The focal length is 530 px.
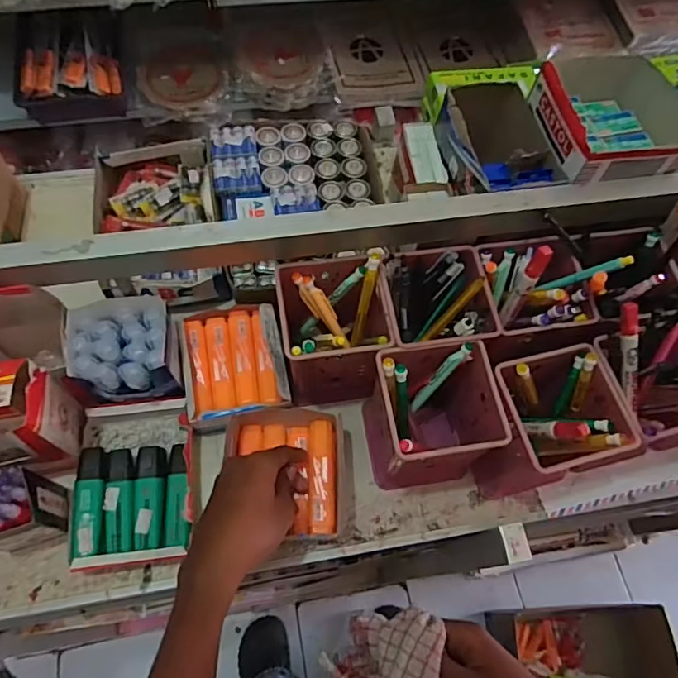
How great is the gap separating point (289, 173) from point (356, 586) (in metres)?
1.052

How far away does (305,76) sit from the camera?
1373 millimetres

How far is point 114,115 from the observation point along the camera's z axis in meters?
1.397

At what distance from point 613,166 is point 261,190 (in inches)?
14.69

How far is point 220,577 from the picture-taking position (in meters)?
0.384

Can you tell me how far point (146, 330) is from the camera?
1.675 feet

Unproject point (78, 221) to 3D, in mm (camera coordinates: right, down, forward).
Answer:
(-333, -151, 678)

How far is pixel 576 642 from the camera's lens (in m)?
1.332

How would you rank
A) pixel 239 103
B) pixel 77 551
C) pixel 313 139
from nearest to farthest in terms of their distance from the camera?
pixel 77 551, pixel 313 139, pixel 239 103

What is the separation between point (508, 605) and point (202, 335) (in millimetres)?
1237

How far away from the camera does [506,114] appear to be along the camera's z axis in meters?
0.592

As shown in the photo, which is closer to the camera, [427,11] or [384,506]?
[384,506]

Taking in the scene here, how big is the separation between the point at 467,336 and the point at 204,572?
0.288 metres

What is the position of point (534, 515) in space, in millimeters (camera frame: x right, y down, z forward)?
(202, 182, 546)

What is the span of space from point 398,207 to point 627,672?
1397 millimetres

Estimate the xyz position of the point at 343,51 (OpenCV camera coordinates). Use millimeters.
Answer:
(12, -778, 1434)

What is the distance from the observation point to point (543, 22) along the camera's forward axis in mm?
1424

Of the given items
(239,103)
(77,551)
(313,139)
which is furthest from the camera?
(239,103)

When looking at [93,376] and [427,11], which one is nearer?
[93,376]

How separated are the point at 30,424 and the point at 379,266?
32.5 centimetres

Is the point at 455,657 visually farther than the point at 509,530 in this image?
No

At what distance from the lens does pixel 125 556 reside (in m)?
0.479

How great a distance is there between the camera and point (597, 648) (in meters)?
1.327
